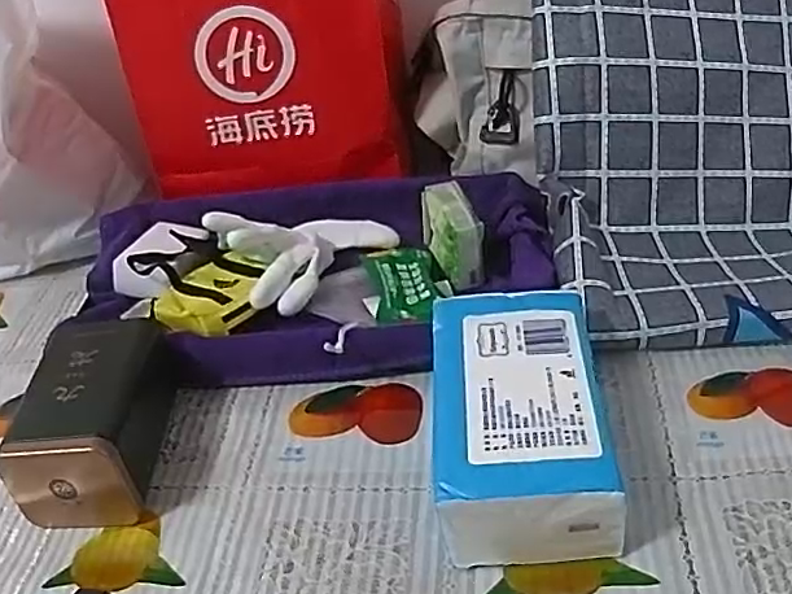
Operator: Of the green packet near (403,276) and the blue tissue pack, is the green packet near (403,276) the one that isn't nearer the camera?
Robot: yes
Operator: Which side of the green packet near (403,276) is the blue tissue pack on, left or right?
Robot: right
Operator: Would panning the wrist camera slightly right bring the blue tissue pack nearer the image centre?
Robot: yes
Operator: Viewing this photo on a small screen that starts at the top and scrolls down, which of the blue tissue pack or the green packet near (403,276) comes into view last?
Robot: the blue tissue pack
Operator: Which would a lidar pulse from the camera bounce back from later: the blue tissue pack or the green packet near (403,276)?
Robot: the green packet
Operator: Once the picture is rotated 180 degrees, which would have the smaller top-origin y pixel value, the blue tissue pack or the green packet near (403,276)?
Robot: the blue tissue pack
